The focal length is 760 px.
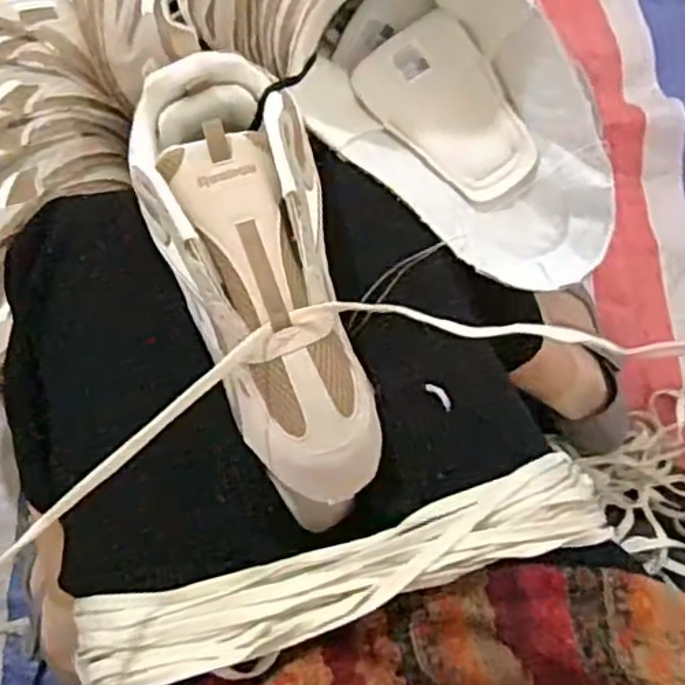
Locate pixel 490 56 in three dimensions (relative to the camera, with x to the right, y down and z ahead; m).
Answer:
(0.101, -0.198, 0.527)

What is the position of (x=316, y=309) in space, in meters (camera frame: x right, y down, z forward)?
(-0.015, -0.019, 0.418)

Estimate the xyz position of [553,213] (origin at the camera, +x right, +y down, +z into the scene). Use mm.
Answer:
(143, -90, 538)

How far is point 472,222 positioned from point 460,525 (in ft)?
0.69

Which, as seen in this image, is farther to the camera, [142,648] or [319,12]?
[319,12]

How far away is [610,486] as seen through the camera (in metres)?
0.74

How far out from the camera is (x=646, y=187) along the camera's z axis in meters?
0.85

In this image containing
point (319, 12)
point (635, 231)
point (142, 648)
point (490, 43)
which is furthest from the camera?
point (635, 231)

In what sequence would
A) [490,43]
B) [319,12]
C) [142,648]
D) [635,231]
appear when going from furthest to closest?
[635,231] > [490,43] > [319,12] > [142,648]

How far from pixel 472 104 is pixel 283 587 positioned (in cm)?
34.5

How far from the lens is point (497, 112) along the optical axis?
53.6 cm

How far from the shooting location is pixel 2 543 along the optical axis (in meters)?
0.71

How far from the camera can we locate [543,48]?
1.578ft

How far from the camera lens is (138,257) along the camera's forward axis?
1.569 feet

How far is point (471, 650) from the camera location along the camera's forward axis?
15.57 inches

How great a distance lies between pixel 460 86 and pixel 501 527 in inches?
11.79

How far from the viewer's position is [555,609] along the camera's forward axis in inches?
16.08

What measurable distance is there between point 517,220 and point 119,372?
29.3 cm

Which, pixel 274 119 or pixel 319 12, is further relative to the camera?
pixel 319 12

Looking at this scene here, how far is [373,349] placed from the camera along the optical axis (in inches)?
23.56

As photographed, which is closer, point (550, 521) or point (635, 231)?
point (550, 521)

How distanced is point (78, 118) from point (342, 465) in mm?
367

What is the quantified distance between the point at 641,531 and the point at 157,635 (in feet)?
1.60
